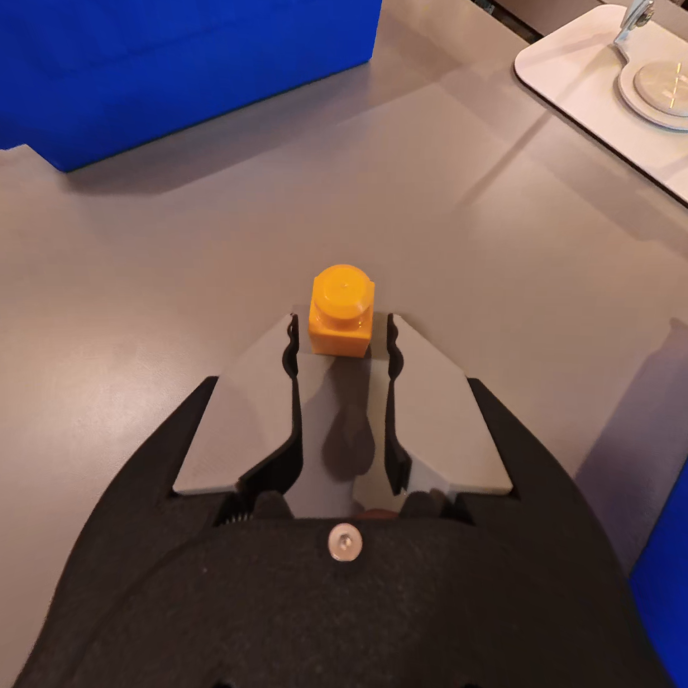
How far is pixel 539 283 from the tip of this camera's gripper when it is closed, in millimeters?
142

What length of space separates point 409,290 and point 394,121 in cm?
15.2

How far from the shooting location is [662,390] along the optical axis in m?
0.176

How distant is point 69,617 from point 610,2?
1.828ft

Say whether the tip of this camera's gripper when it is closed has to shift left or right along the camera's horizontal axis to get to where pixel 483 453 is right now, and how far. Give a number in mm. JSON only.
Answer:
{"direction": "right", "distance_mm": 34}

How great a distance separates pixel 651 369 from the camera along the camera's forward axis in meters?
0.180

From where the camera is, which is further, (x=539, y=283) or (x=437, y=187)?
(x=437, y=187)

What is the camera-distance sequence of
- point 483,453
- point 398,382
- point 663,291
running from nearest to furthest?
1. point 483,453
2. point 398,382
3. point 663,291

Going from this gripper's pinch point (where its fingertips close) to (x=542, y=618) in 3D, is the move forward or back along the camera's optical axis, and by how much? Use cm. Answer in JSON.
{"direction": "back", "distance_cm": 11.1}

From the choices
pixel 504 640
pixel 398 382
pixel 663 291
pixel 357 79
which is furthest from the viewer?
pixel 357 79

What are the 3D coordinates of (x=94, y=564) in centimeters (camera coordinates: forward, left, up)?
(5.0, 4.3, -3.8)

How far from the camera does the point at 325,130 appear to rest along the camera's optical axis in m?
0.229

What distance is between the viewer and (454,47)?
0.265 m

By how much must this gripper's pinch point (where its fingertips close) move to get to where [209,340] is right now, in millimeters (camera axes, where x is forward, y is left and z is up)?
(23, 81, -12)

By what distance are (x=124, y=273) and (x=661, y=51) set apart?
0.491m

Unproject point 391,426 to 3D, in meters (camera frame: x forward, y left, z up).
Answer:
(0.077, -0.013, -0.022)

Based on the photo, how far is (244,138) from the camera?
8.80 inches

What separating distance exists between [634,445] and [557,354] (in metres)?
0.063

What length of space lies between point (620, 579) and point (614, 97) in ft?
1.208

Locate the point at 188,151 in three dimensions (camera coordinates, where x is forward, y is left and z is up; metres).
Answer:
(0.218, 0.117, 0.145)

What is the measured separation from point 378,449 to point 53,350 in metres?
0.198

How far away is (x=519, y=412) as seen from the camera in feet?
0.555

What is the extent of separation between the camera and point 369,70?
25.1 centimetres

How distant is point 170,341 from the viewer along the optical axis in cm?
17.4

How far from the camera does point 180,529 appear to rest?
0.055 m

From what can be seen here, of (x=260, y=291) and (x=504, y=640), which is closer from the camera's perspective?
(x=504, y=640)
